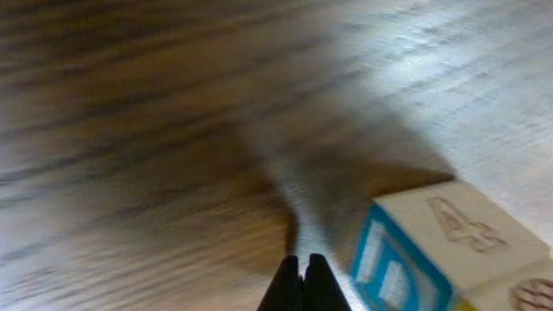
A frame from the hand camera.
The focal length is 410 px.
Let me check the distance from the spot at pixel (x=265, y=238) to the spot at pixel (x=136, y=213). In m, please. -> 0.029 metres
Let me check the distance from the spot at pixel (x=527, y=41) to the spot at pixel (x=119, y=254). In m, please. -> 0.099 metres
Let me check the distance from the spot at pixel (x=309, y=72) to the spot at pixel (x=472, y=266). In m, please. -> 0.052 metres
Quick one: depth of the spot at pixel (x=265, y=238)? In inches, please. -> 3.6 inches
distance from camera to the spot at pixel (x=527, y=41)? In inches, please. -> 3.5 inches
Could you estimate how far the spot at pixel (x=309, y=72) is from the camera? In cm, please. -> 7.3 centimetres
